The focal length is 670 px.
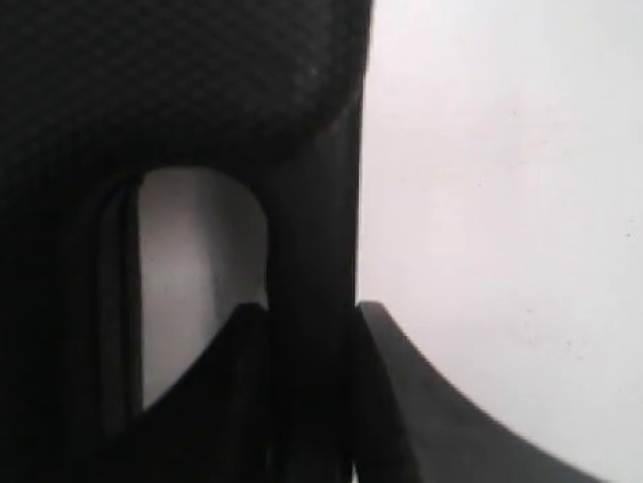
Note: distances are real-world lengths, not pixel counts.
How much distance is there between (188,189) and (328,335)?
2.15 inches

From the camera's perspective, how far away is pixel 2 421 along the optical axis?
9.5cm

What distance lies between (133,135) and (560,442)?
0.455 feet

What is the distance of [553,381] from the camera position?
169mm

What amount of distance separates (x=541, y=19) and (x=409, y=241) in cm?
5.5

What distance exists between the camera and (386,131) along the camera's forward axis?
143mm

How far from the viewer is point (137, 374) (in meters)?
0.144

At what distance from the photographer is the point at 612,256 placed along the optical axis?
0.161m

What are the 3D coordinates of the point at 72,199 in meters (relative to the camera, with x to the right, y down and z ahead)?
(-0.034, -0.006, 0.090)

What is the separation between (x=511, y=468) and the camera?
0.067m

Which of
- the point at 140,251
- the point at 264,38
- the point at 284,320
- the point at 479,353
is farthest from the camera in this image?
the point at 479,353

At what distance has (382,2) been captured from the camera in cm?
13.5

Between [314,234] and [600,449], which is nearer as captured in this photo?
[314,234]

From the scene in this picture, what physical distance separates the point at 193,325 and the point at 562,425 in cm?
9.5

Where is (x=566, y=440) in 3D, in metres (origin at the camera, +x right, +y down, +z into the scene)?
(0.061, 0.050, 0.175)

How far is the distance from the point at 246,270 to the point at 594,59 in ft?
0.289

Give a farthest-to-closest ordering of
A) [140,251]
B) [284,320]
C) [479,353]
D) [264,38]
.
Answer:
[479,353]
[140,251]
[284,320]
[264,38]

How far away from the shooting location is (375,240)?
0.151 meters

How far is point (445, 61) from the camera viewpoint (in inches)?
5.54

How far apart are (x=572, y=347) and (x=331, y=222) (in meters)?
0.096

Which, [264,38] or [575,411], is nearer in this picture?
[264,38]

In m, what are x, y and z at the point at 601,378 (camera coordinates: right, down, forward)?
(0.069, 0.034, 0.171)
